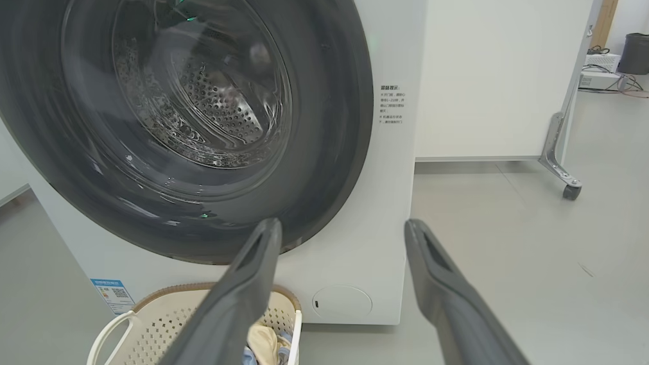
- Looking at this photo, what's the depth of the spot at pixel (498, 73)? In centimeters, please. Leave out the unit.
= 95.9
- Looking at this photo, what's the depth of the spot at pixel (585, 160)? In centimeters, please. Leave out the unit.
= 118.7
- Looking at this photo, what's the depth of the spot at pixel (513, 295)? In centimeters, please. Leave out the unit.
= 63.6
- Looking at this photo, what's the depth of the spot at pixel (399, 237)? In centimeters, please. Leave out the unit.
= 46.0
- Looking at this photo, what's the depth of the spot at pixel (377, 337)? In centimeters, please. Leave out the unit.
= 57.2
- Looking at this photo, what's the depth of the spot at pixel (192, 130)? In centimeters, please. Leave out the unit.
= 45.9
